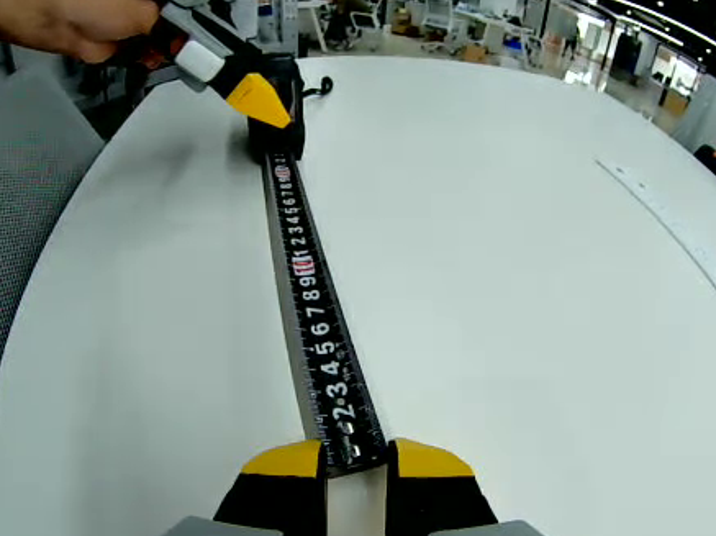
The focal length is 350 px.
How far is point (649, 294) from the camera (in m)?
0.192
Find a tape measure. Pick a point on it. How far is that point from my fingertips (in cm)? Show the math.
Where the fingertips would meet: at (368, 429), depth ~ 12.5 cm
Tape measure: at (338, 410), depth ~ 11.9 cm
Ahead = object depth - fingertip depth = 11.9 - 12.5 = -0.6 cm
Right of the fingertips ~ -1.1 cm
Down from the fingertips ~ -1.1 cm
Total distance = sqrt(ahead**2 + right**2 + down**2) = sqrt((-0.6)**2 + (-1.1)**2 + (-1.1)**2) = 1.7 cm
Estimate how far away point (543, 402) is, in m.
0.140
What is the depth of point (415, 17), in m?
3.684
